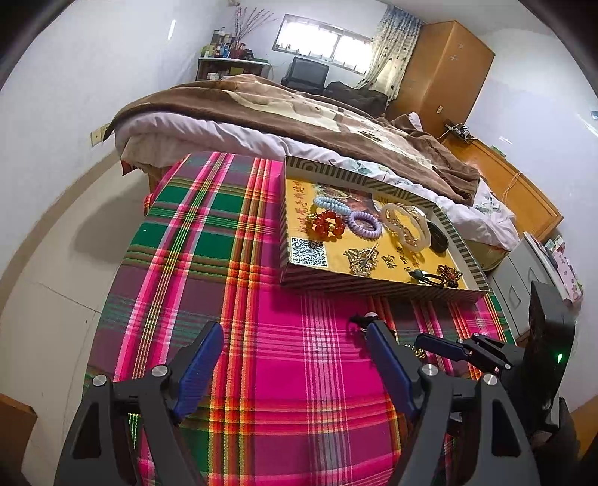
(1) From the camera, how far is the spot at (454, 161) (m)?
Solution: 1.211 metres.
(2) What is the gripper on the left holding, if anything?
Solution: Nothing, its jaws are empty.
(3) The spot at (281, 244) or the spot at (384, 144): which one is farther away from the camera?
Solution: The spot at (384, 144).
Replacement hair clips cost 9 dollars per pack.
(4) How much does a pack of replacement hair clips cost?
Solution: A pack costs 9 dollars.
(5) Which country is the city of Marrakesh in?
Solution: Morocco
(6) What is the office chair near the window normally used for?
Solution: It's normally used for sitting on, usually at a desk.
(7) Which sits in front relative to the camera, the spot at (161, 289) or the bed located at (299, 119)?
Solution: The spot at (161, 289).
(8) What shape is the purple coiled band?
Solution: It's ring-shaped, like a small donut.
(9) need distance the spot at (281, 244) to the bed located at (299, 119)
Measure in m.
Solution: 0.814 metres.
